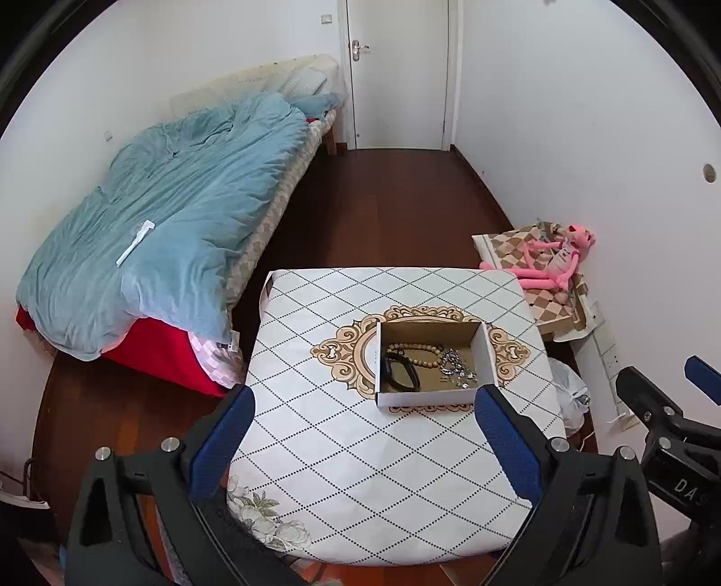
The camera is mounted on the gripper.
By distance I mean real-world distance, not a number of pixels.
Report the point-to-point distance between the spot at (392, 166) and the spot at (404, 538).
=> 2.24 meters
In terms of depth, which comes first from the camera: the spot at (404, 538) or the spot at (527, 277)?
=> The spot at (404, 538)
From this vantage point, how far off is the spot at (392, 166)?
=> 1.99 meters
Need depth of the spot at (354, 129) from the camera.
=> 2.08 meters
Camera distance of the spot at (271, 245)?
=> 1.40 meters
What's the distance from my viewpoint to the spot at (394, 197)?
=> 1.67 meters
